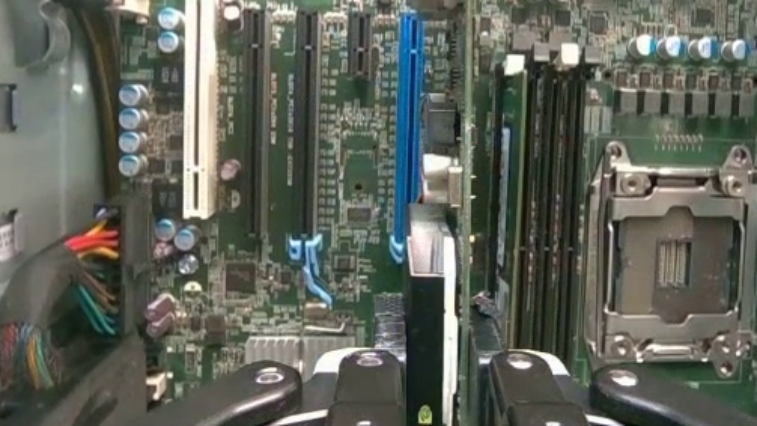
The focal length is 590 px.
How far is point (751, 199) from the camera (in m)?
0.253
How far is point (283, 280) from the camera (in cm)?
24.1
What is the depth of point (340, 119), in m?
0.241
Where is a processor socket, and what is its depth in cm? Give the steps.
Position in the image: (670, 228)
Endpoints: (667, 360), (674, 167)
Apparent size = √((674 - 667)² + (360 - 167)²) = 193 px
Physical size ≈ 8.3 cm
Depth = focal length × physical size / apparent size = 590 × 8.3 / 193 = 25.4 cm
